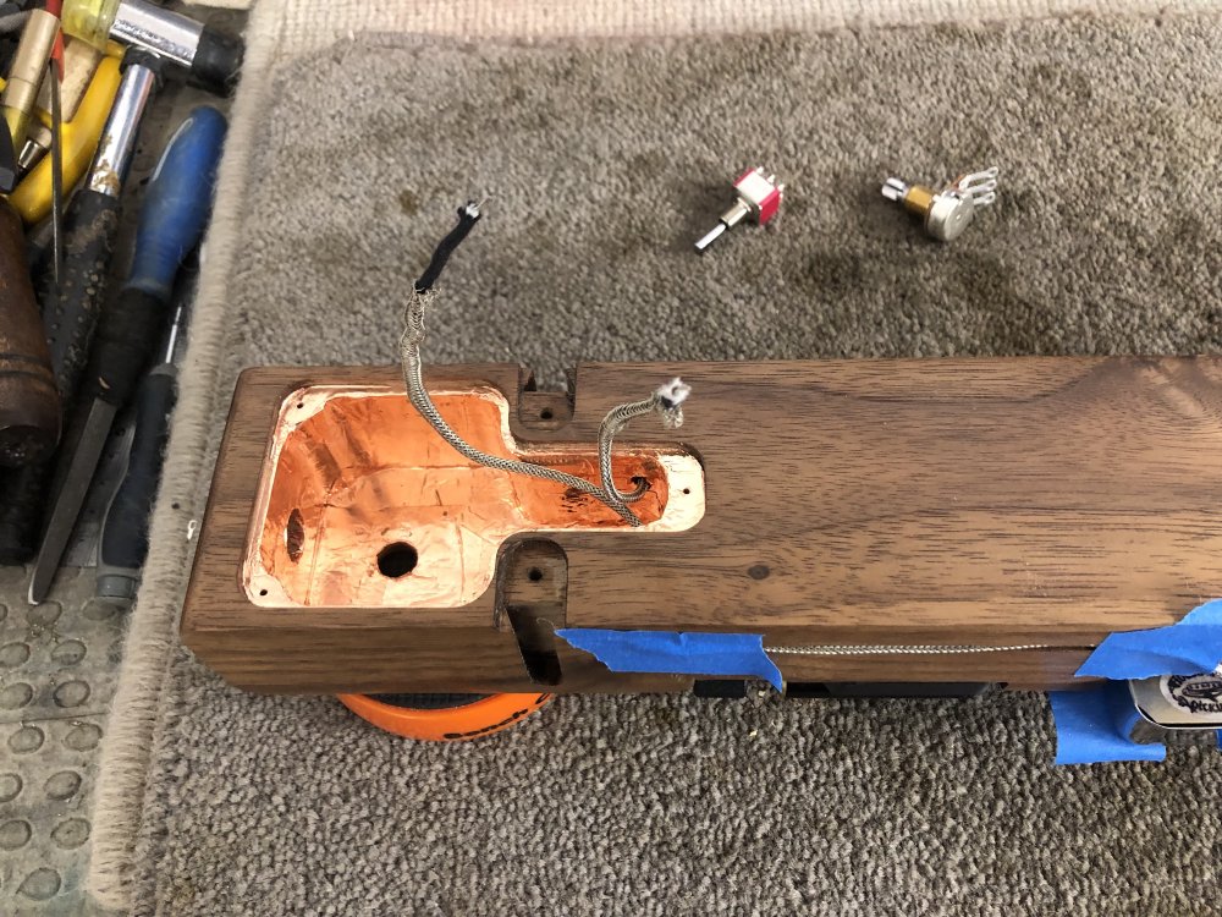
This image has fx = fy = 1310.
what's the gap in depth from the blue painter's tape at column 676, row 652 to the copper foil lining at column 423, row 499 5.0 cm.
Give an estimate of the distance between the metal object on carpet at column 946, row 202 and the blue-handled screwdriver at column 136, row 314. 27.1 cm.
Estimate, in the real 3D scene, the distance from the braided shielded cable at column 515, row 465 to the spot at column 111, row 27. 27.8 cm.
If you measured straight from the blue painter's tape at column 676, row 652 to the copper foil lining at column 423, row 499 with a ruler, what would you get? 9.1 cm.
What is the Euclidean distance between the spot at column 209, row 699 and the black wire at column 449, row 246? 17.2 cm.
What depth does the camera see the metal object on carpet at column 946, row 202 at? 43.3 cm.
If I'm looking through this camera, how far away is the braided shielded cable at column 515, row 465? 32.1 cm.
